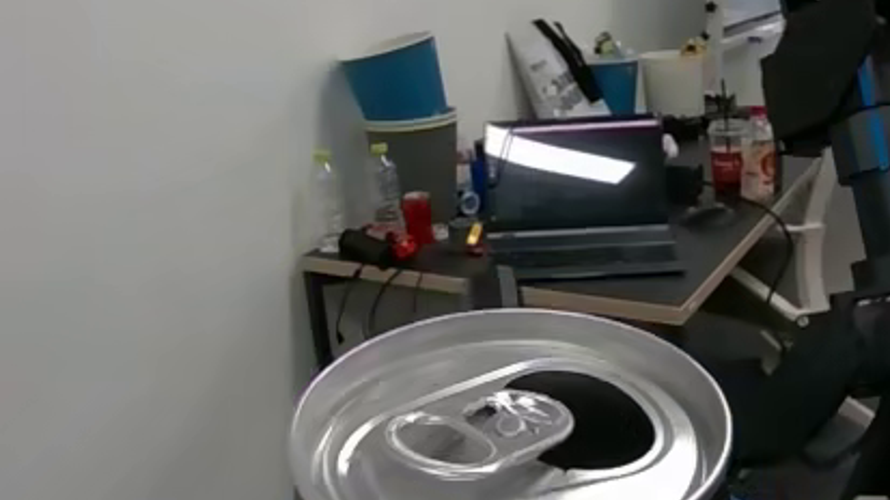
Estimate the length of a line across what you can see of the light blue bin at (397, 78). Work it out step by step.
Real size: about 18.6 cm
Edges: (352, 88), (441, 71)
Size in the image = sqrt((441 - 352)^2 + (88 - 71)^2) = 91 px
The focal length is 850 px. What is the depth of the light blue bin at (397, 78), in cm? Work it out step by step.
Distance = focal length * real size / size in the image = 850 * 18.6 / 91 = 173.7 cm
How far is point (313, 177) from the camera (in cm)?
169.8
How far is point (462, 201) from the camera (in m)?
1.833
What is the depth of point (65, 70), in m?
1.233
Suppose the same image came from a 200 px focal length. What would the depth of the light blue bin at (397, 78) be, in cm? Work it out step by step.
Distance = focal length * real size / size in the image = 200 * 18.6 / 91 = 40.9 cm
